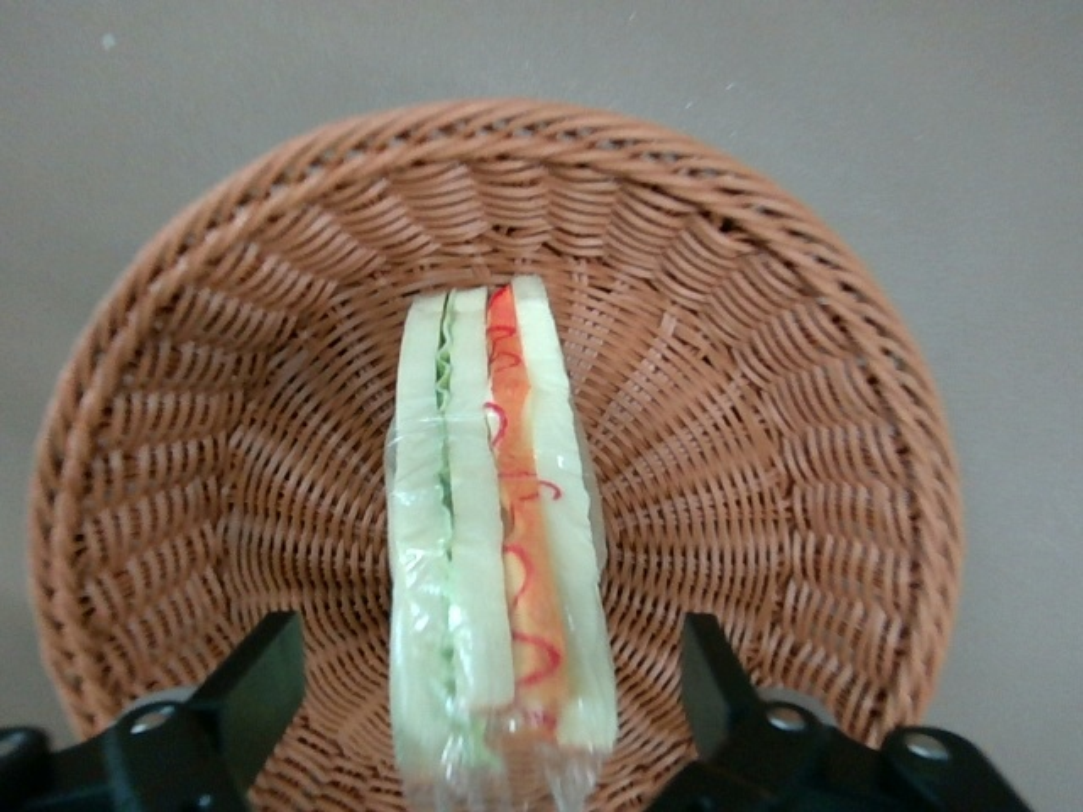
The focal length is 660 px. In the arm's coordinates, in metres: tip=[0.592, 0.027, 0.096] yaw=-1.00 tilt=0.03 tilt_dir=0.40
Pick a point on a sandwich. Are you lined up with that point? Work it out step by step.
Sandwich: at (494, 542)
Spot straight below the gripper: (497, 624)
Gap right in the image ~ 0.001 m
Gap up in the image ~ 0.022 m
Image right, in the arm's axes = (cos(yaw), sin(yaw)) = (cos(-1.00), sin(-1.00)) = (0.540, -0.841)
Image up, in the arm's axes = (-sin(yaw), cos(yaw)) = (0.841, 0.540)
Move = gap right * image right + gap up * image up = 0.001 * (0.540, -0.841) + 0.022 * (0.841, 0.540) = (0.019, 0.011) m
Goal = tip + move = (0.592, 0.027) + (0.019, 0.011) = (0.611, 0.038) m
Length of the move = sqrt(0.019**2 + 0.011**2) = 0.022 m
Lined up (within 0.02 m)? 0.022 >= 0.02, so no
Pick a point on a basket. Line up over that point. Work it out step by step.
Basket: at (796, 438)
Spot straight below the gripper: (497, 624)
Gap right in the image ~ 0.106 m
Gap up in the image ~ 0.032 m
Image right, in the arm's axes = (cos(yaw), sin(yaw)) = (cos(-1.00), sin(-1.00)) = (0.540, -0.841)
Image up, in the arm's axes = (-sin(yaw), cos(yaw)) = (0.841, 0.540)
Move = gap right * image right + gap up * image up = 0.106 * (0.540, -0.841) + 0.032 * (0.841, 0.540) = (0.084, -0.072) m
Goal = tip + move = (0.592, 0.027) + (0.084, -0.072) = (0.676, -0.045) m
Length of the move = sqrt(0.084**2 + (-0.072)**2) = 0.111 m
Lined up before the move (within 0.02 m)? 0.111 >= 0.02, so no
